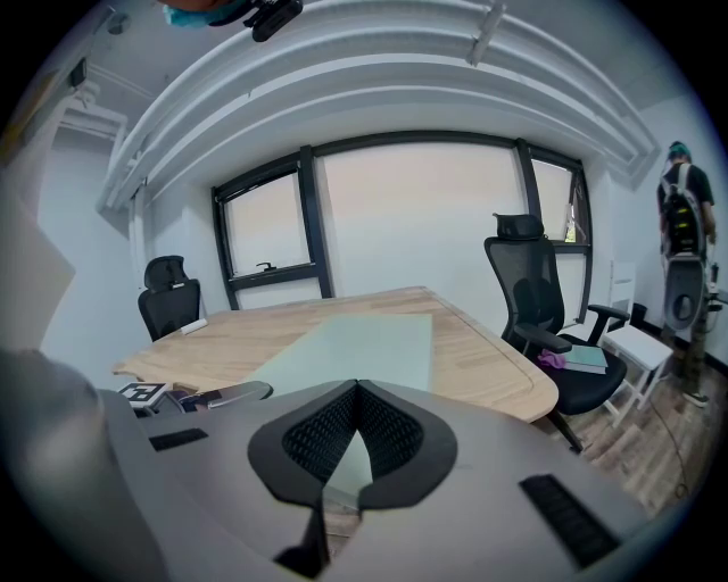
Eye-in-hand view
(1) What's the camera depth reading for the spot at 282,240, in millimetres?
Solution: About 1135 millimeters.
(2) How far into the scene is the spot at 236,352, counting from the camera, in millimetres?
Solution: About 388 millimeters.
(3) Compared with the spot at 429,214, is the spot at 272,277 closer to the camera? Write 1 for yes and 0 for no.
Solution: 0
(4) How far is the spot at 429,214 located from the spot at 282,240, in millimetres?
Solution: About 1015 millimeters.
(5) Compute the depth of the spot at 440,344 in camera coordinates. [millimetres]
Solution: About 309 millimeters.
